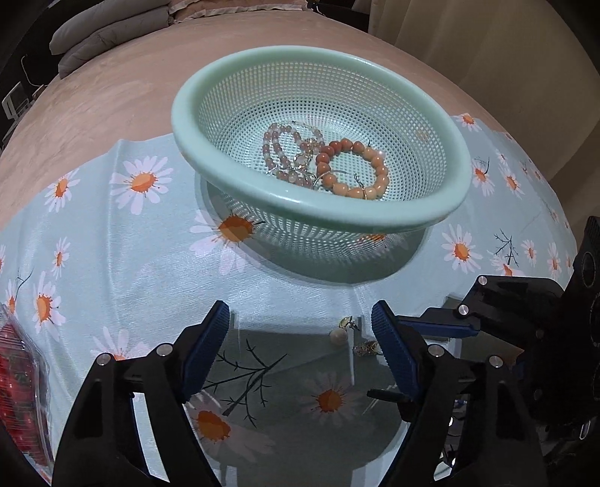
closer one? the spot at pixel (x=218, y=389) / the spot at pixel (x=257, y=93)
Answer: the spot at pixel (x=218, y=389)
depth of the spot at pixel (x=198, y=284)
Answer: 13.4 centimeters
Is it the spot at pixel (x=208, y=110) or the spot at pixel (x=298, y=184) that's farther from the camera?
Answer: the spot at pixel (x=298, y=184)
